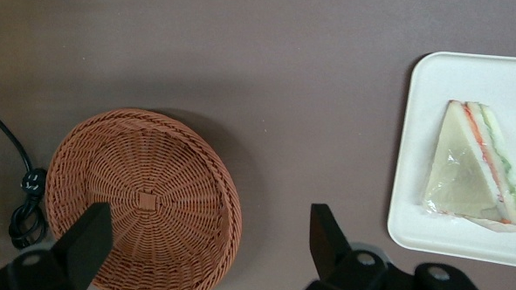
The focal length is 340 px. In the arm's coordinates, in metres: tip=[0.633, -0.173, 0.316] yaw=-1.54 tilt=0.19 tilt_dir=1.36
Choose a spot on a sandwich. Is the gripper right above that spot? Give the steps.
Sandwich: pixel (472, 180)
Going straight down, the gripper lands at: (270, 108)
Error right in the image ≈ 0.231 m
Error up in the image ≈ -0.066 m
Image right, in the arm's axes = (cos(yaw), sin(yaw)) = (cos(-1.54), sin(-1.54)) = (0.031, -1.000)
Image up, in the arm's axes = (-sin(yaw), cos(yaw)) = (1.000, 0.031)
Move = error right × image right + error up × image up = 0.231 × (0.031, -1.000) + (-0.066) × (1.000, 0.031) = (-0.059, -0.233) m
Target = tip + move = (0.633, -0.173) + (-0.059, -0.233) = (0.574, -0.406) m
Length of the move = √((-0.059)² + (-0.233)²) = 0.240 m
Lined up (within 0.02 m)? 0.240 ≥ 0.02, so no
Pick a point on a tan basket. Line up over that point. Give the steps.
Tan basket: pixel (134, 159)
Going straight down, the gripper lands at: (270, 108)
Error right in the image ≈ -0.197 m
Error up in the image ≈ -0.078 m
Image right, in the arm's axes = (cos(yaw), sin(yaw)) = (cos(-1.54), sin(-1.54)) = (0.031, -1.000)
Image up, in the arm's axes = (-sin(yaw), cos(yaw)) = (1.000, 0.031)
Move = error right × image right + error up × image up = -0.197 × (0.031, -1.000) + (-0.078) × (1.000, 0.031) = (-0.084, 0.195) m
Target = tip + move = (0.633, -0.173) + (-0.084, 0.195) = (0.549, 0.022) m
Length of the move = √((-0.084)² + 0.195²) = 0.212 m
Lined up before the move (within 0.02 m)? 0.212 ≥ 0.02, so no
